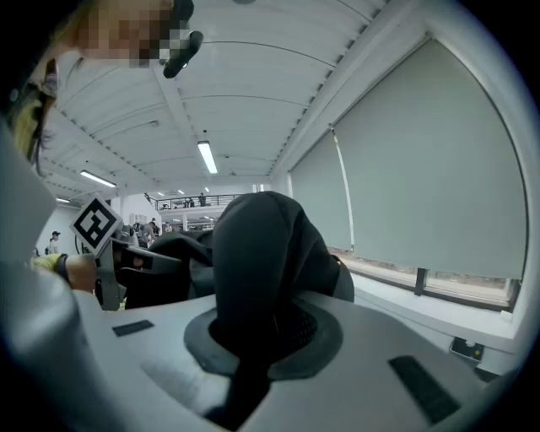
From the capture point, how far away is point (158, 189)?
3366 mm

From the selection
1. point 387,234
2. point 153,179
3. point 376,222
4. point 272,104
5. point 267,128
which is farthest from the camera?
point 153,179

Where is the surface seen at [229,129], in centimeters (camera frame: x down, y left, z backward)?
(-160.2, 70.5, -194.1)

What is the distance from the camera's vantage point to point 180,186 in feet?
11.70

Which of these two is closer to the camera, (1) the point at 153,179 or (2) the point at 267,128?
(2) the point at 267,128

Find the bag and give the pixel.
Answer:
(252, 271)

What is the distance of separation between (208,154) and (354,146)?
235.4 cm

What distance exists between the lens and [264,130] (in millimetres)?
2087

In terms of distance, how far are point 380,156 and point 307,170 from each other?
1.54 m

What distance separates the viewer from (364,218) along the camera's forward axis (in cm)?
129.4

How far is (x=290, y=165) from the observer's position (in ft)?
9.82

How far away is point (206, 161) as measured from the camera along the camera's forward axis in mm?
2297

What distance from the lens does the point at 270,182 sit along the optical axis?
418.9 centimetres

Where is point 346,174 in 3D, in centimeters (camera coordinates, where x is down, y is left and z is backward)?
(-60.2, -102.8, -149.9)

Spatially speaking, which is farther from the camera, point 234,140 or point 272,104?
point 234,140

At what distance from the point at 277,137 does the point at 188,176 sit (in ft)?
9.60

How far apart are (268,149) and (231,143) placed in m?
0.87

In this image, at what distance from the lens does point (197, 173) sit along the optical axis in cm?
335.9
